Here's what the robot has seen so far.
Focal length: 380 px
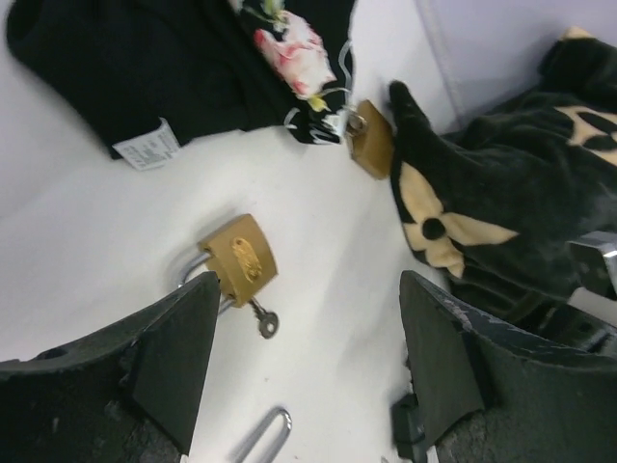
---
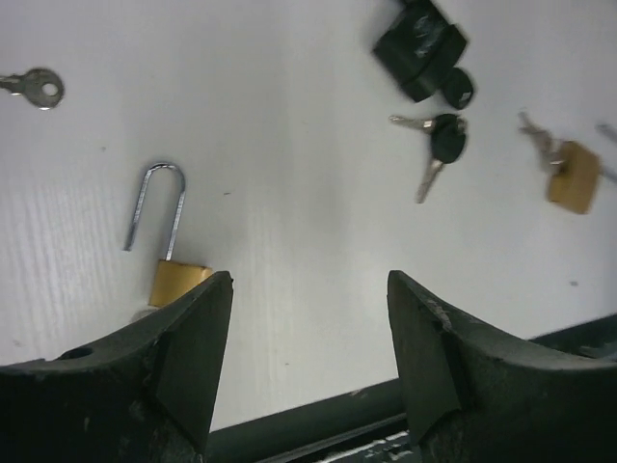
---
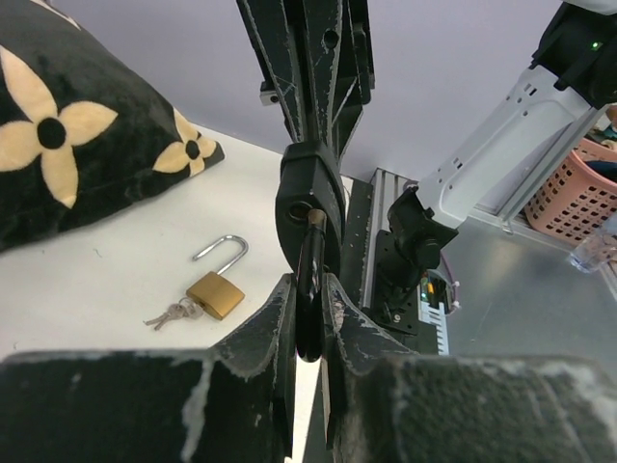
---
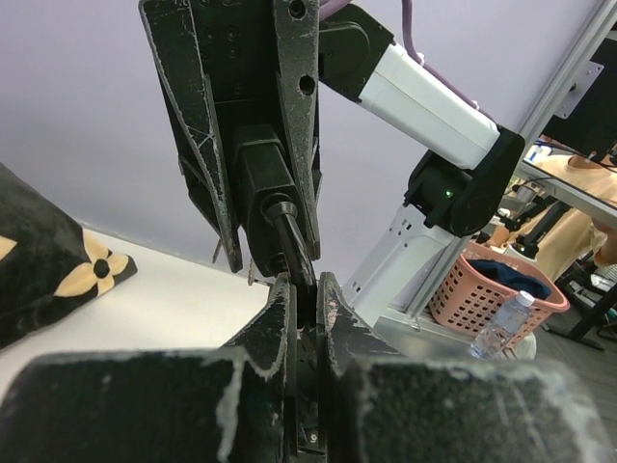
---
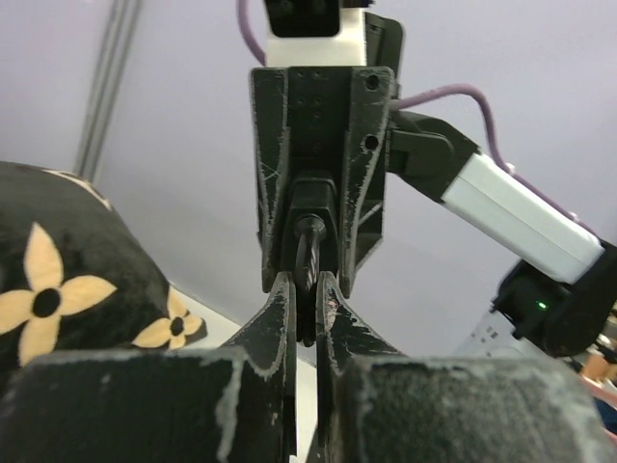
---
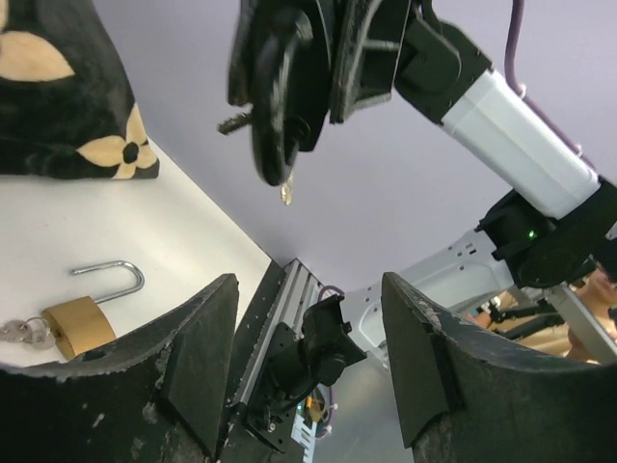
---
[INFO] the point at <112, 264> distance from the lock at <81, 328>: 4.1 inches.
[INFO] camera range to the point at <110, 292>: 16.3 inches.
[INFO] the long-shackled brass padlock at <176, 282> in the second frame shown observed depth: 8.1 inches.
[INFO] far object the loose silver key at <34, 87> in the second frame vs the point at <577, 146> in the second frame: The point at <577, 146> in the second frame.
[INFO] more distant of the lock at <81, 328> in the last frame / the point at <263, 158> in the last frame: The lock at <81, 328> in the last frame.
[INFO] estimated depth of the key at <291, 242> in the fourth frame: 5.3 inches.
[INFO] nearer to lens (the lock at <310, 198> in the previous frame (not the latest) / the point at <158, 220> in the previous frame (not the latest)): The lock at <310, 198> in the previous frame (not the latest).
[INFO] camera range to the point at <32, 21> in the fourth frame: 24.3 inches.
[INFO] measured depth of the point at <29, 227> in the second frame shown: 7.4 inches.
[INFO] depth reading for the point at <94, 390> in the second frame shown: 2.2 inches.
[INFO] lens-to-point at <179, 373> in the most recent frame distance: 3.3 inches.
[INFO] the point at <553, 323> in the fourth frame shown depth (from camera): 125.3 inches.
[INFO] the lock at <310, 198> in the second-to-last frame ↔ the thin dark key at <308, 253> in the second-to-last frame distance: 1.3 inches.
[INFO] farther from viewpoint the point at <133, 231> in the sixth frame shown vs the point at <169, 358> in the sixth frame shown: The point at <133, 231> in the sixth frame shown.
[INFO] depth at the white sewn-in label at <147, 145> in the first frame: 7.3 inches.
